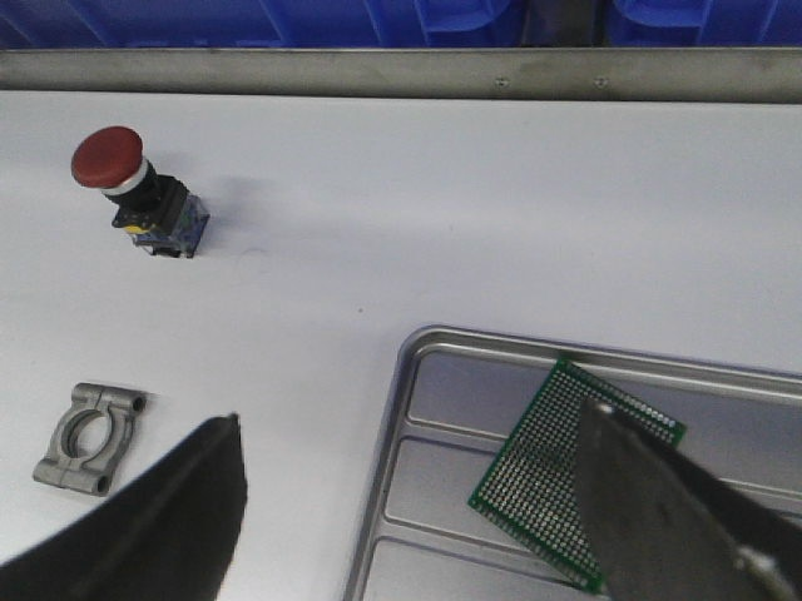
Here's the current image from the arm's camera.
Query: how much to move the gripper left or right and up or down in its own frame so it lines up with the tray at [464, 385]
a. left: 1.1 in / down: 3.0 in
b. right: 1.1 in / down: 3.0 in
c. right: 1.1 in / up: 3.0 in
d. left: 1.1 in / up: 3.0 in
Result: b. right: 1.1 in / down: 3.0 in
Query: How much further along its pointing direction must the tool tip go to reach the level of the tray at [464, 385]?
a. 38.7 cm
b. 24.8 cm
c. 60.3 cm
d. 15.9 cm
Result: d. 15.9 cm
